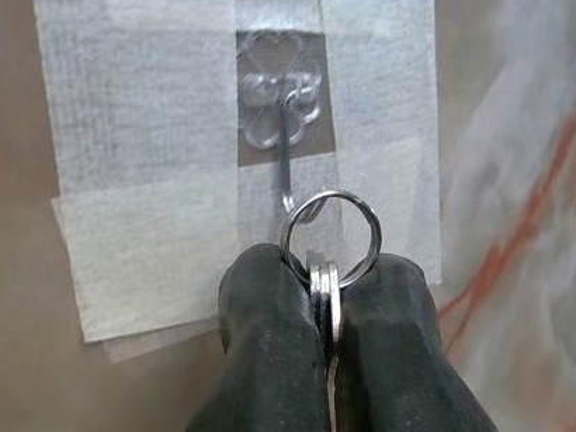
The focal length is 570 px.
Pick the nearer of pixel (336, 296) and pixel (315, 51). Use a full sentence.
Of pixel (336, 296) and pixel (315, 51), the one in front from the camera's view is pixel (336, 296).
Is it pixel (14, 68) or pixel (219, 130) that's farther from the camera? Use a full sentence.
Between pixel (14, 68) and pixel (219, 130), the one lying at greater depth is pixel (219, 130).
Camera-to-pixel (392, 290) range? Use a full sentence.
Pixel (392, 290) is at a depth of 9.2cm.
